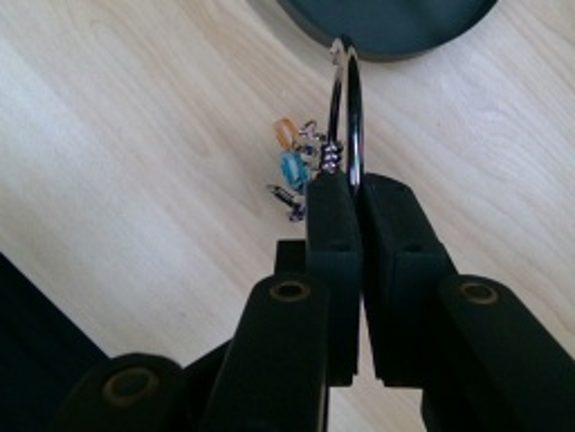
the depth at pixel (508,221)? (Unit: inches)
about 12.6 in
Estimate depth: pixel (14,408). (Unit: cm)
about 34.0 cm
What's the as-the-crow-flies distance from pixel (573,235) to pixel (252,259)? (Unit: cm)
about 21.8 cm
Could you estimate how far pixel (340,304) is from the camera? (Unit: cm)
about 8.1 cm
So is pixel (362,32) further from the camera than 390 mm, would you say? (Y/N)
N
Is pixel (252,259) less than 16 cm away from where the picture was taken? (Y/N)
N
